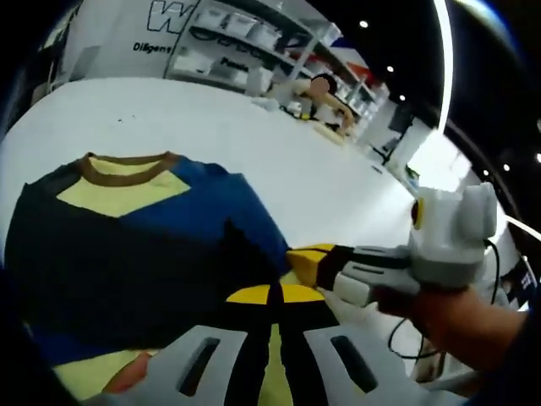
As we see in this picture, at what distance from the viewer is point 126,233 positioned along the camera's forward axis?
11.4cm

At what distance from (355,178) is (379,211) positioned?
0.171m

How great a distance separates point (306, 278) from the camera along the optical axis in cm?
15.8

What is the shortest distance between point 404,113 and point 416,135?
3.909 m

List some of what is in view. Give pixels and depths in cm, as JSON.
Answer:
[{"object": "garment", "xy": [152, 228], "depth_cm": 13.3}, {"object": "collar", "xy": [128, 178], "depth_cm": 15.1}]

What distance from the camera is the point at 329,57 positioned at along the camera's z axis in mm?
2183

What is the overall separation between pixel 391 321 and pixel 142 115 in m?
0.575

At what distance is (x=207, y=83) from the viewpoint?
6.219 feet

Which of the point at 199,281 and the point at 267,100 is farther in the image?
the point at 267,100

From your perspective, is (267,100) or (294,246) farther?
(267,100)

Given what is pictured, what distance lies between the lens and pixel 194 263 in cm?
13.2

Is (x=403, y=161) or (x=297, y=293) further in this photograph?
(x=403, y=161)

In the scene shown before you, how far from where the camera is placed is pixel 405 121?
137.8 centimetres

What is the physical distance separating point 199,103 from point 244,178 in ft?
1.265

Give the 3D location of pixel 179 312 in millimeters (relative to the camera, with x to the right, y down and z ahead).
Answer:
(-67, 78, 97)

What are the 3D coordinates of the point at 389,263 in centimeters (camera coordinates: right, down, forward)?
(10.2, 5.4, 12.9)

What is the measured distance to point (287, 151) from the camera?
0.439 meters

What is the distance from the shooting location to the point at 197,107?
0.418m
